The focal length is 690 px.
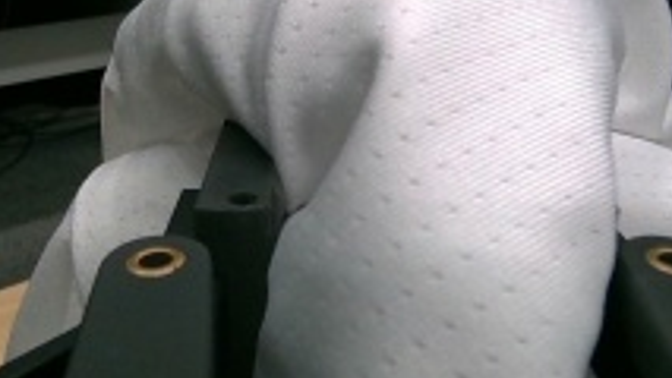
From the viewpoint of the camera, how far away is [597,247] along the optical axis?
72 millimetres

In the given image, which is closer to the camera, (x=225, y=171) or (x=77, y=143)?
(x=225, y=171)

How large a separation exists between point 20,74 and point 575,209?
191.9 cm

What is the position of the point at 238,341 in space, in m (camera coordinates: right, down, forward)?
(-0.011, 0.017, 0.081)

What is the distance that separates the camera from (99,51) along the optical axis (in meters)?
1.86

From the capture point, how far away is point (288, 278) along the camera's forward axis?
0.253 ft

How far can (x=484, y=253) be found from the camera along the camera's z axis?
68 mm

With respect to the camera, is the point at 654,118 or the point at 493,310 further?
the point at 654,118

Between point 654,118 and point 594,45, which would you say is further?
point 654,118

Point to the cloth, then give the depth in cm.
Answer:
(430,177), 7.0 cm

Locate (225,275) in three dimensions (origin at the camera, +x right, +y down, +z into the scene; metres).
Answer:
(-0.013, 0.010, 0.079)

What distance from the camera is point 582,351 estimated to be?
7.0cm

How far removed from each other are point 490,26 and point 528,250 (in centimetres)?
2.4

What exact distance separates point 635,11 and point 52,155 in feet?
6.58

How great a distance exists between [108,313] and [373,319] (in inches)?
1.01

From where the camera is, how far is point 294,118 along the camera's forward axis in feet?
0.27

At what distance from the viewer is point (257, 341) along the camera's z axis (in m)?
0.08

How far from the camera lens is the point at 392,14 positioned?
0.240 feet
